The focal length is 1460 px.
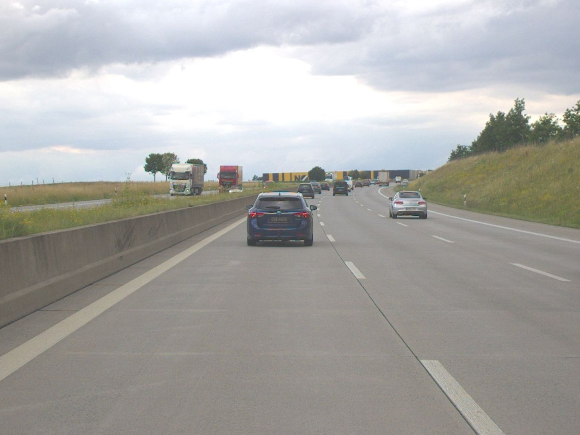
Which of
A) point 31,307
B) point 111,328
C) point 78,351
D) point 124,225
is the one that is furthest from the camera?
point 124,225

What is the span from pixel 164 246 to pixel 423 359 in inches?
816

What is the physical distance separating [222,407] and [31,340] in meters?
4.95

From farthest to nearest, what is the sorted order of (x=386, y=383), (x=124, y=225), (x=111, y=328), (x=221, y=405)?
(x=124, y=225) → (x=111, y=328) → (x=386, y=383) → (x=221, y=405)

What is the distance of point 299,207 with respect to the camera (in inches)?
1466

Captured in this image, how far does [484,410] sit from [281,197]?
88.1 ft

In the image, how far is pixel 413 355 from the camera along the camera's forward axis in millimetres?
13564

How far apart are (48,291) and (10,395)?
7.70 metres

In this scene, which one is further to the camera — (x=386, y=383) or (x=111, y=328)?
(x=111, y=328)

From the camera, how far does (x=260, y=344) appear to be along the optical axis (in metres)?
14.4

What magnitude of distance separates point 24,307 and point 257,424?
7.71 meters

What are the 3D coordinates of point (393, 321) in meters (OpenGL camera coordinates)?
(1.21, -1.21, -17.04)

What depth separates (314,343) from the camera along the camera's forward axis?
47.8 ft

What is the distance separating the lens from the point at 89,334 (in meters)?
15.2

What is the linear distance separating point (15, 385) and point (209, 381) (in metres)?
1.52

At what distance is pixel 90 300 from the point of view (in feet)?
64.1

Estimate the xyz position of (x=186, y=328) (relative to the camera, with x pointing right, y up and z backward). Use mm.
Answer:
(-1142, -1216, -16047)

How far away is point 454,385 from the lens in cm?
1153

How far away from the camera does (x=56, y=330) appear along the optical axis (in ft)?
51.7

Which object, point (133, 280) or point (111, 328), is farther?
point (133, 280)

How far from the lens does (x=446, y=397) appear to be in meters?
10.8

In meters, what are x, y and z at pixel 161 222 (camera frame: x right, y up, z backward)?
(-2.99, -0.12, -33.93)
